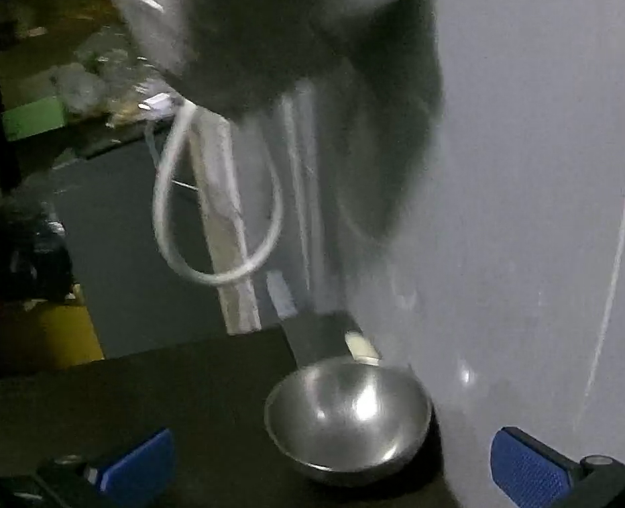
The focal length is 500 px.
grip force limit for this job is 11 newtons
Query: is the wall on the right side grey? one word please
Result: yes
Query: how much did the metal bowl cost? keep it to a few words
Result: can't tell from the photo
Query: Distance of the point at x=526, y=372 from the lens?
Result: Around 0.215m.
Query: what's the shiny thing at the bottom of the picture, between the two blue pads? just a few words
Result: a metal bowl
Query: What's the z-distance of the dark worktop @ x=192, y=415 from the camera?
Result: Around 0.439m.
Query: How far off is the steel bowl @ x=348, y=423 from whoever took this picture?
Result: Around 0.378m.
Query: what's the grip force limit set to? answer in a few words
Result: 11 newtons
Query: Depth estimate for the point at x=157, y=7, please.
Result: Around 0.283m.
